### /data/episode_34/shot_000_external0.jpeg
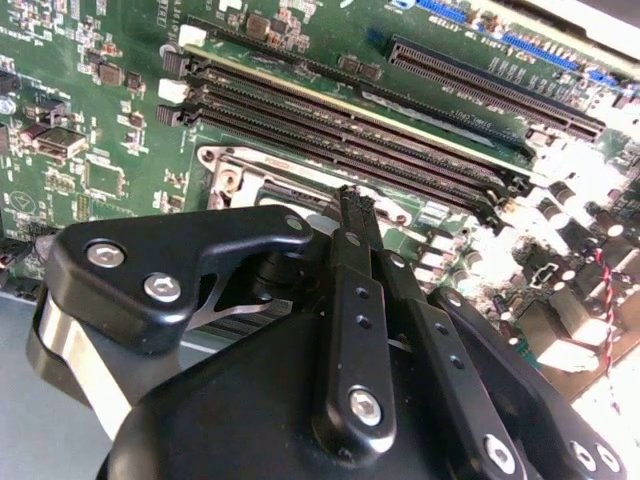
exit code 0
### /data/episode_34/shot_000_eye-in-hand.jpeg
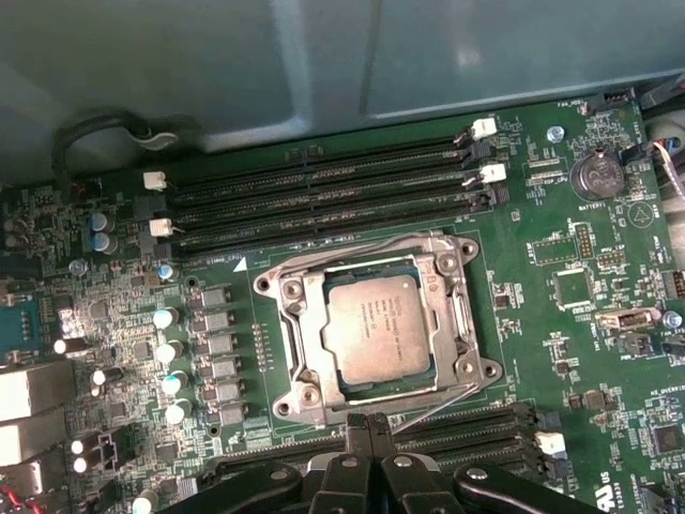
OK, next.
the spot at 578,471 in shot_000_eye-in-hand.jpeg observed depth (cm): 18.8
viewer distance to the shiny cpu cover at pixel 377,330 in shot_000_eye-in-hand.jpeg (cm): 18.3
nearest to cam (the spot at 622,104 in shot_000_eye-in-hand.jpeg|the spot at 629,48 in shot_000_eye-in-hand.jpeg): spot at 629,48 in shot_000_eye-in-hand.jpeg
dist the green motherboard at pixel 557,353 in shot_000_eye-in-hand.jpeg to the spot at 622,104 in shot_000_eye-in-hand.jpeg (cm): 12.2
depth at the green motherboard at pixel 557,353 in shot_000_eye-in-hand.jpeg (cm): 19.2
